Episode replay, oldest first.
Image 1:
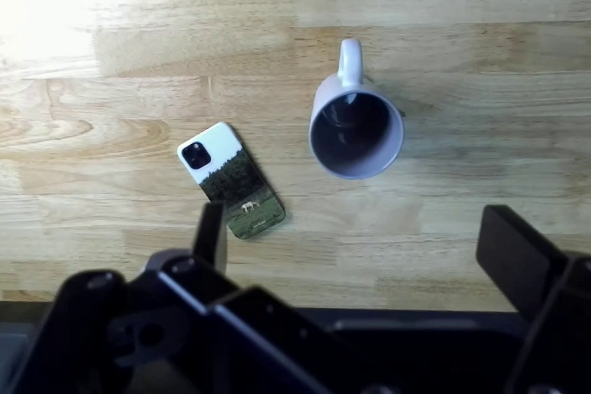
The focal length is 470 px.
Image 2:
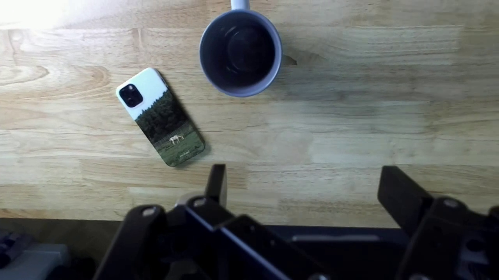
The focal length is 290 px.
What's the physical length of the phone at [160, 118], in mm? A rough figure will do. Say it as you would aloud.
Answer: one hundred fifty millimetres
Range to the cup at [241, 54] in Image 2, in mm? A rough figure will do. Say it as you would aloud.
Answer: three hundred ninety-nine millimetres
